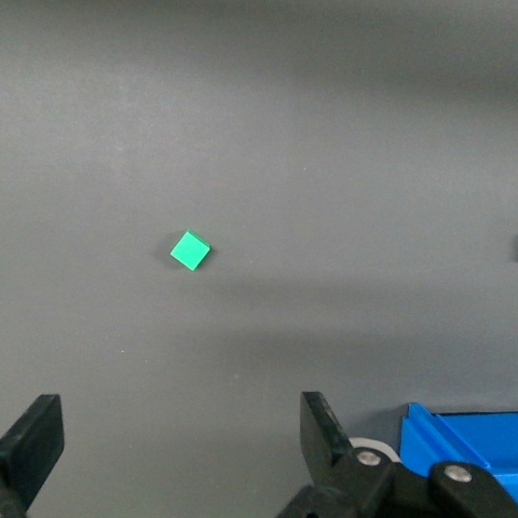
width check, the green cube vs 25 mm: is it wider Yes.
